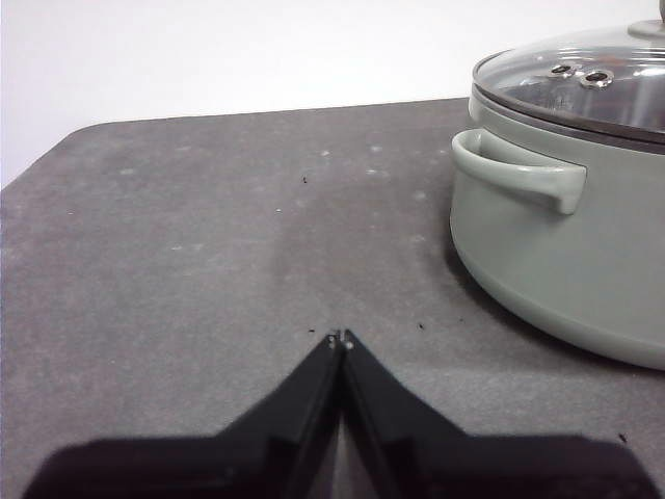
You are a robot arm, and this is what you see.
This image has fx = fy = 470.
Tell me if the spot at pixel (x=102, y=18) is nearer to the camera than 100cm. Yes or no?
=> yes
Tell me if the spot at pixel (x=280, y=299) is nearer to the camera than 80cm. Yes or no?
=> yes
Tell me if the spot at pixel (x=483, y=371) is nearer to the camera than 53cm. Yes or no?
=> yes
